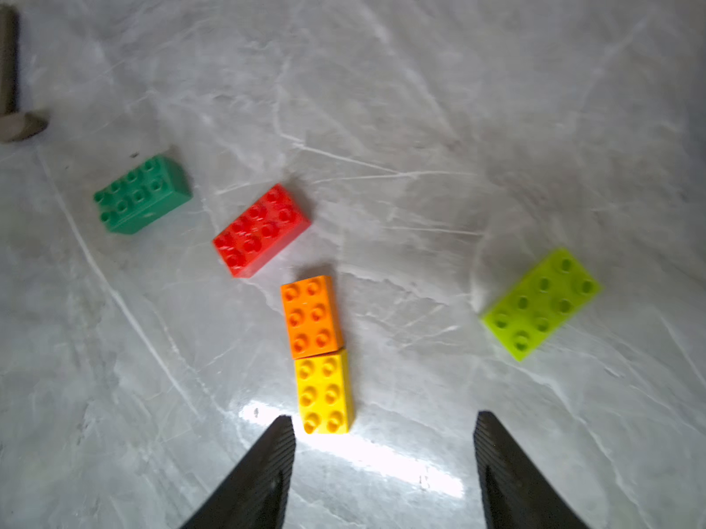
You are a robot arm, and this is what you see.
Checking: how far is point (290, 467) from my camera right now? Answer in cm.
It's 9.7 cm away.

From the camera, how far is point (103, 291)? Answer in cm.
That's 26.8 cm.

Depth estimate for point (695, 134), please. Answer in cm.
Depth: 17.0 cm.

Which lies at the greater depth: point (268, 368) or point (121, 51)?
Probably point (121, 51).

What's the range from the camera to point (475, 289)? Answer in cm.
Somewhere near 19.8 cm.

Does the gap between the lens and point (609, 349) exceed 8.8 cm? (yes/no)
Yes

